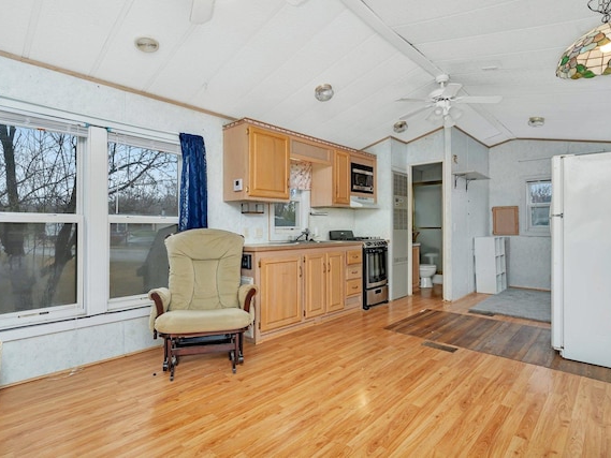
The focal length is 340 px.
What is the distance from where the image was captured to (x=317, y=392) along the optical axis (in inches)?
94.3

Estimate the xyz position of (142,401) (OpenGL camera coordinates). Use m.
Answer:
(-1.09, -1.15, -2.24)

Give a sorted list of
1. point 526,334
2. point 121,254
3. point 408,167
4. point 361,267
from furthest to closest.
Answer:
1. point 408,167
2. point 361,267
3. point 526,334
4. point 121,254

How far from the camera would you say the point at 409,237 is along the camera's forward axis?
5776 mm

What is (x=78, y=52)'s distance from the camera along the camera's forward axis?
97.3 inches

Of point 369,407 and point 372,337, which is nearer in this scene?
point 369,407

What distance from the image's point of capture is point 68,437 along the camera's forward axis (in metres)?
1.85

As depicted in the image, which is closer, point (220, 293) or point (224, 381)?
point (224, 381)

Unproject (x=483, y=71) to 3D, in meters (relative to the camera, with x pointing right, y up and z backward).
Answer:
(1.79, 1.59, -3.48)

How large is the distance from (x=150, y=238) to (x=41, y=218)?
2.97ft

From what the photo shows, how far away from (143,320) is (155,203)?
1124 mm

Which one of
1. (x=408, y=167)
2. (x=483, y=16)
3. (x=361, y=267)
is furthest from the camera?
(x=408, y=167)

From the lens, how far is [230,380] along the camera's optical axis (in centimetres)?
257

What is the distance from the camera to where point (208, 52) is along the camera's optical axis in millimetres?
2732

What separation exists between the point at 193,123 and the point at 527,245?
240 inches

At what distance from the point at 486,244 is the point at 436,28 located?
13.6 ft

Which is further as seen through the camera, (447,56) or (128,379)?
(447,56)

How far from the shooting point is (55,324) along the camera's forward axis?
2.63 m

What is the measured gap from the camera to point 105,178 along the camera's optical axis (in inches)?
115

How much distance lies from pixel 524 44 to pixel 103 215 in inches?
150

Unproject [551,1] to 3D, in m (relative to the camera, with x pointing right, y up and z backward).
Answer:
(1.62, 1.50, -2.29)

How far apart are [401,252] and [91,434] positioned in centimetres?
465

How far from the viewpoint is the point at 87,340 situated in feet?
9.18
